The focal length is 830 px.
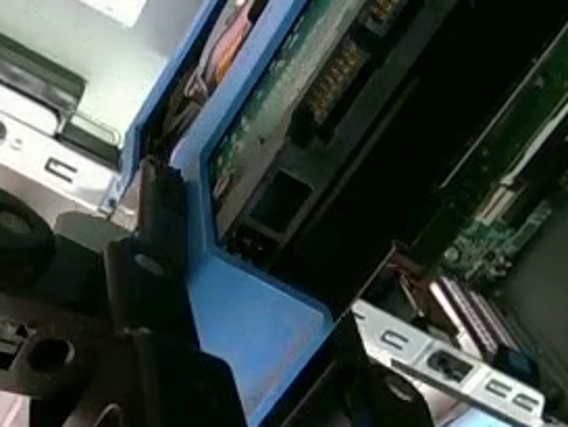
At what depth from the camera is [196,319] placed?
124 millimetres

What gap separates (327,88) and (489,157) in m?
0.303

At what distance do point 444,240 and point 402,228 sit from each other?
0.949 ft

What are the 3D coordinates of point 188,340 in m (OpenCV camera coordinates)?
(-0.012, 0.016, 0.102)

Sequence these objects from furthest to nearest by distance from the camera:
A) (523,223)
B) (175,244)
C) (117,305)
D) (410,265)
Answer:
1. (523,223)
2. (410,265)
3. (175,244)
4. (117,305)

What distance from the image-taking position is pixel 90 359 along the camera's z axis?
106mm

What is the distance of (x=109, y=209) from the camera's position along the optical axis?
298 millimetres

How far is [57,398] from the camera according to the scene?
10.5 centimetres

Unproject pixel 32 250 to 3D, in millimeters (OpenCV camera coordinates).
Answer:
(-33, 5, 106)

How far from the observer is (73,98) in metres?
0.292

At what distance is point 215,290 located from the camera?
0.406 ft

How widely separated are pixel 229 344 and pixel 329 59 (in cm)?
4.7

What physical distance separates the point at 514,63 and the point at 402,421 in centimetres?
5.7

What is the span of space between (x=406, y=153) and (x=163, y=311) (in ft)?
0.169

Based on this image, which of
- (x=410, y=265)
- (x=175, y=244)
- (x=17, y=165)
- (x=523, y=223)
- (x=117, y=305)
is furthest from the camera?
(x=523, y=223)

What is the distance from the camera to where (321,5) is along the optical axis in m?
0.148

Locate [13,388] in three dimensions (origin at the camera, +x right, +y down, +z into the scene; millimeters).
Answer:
(-35, 23, 103)

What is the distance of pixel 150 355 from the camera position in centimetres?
9.0

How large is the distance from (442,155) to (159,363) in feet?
0.217

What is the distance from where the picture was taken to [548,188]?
0.491 metres

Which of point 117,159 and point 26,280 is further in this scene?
point 117,159

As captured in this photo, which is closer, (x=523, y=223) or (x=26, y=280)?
(x=26, y=280)

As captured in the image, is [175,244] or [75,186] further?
[75,186]
